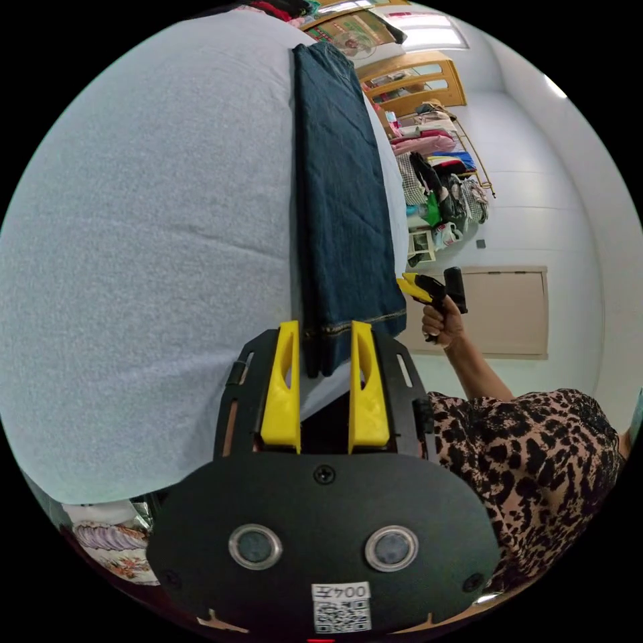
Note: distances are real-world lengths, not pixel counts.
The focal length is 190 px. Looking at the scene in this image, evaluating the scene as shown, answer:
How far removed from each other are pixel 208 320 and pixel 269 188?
17.6 centimetres

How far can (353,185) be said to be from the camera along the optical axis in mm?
323

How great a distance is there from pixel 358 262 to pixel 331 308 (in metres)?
0.15

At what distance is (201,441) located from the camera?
13.6 cm

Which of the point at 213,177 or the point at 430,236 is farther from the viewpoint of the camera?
the point at 430,236

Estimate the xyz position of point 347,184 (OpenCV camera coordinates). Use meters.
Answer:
(0.046, -0.278, 0.302)

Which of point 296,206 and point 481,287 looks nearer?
point 296,206

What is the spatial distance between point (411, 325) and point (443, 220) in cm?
163.8

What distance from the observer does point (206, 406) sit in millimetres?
146

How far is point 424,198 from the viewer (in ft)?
5.76

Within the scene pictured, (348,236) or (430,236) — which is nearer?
(348,236)

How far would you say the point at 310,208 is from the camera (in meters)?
0.22

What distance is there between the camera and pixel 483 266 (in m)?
2.12

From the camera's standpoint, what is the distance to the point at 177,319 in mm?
128

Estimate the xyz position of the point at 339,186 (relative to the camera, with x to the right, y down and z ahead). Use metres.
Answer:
(0.028, -0.253, 0.282)

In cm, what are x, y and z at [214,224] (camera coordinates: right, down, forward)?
(-10.5, -9.9, 14.7)

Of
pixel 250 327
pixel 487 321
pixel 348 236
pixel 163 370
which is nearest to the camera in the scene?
pixel 163 370

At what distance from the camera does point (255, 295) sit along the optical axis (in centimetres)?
19.2

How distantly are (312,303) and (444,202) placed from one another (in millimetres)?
2690

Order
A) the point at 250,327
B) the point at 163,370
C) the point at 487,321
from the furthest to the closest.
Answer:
the point at 487,321, the point at 250,327, the point at 163,370

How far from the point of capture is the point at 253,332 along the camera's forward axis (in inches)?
7.51

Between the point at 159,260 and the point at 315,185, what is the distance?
0.22 metres

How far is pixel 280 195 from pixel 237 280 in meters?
0.13
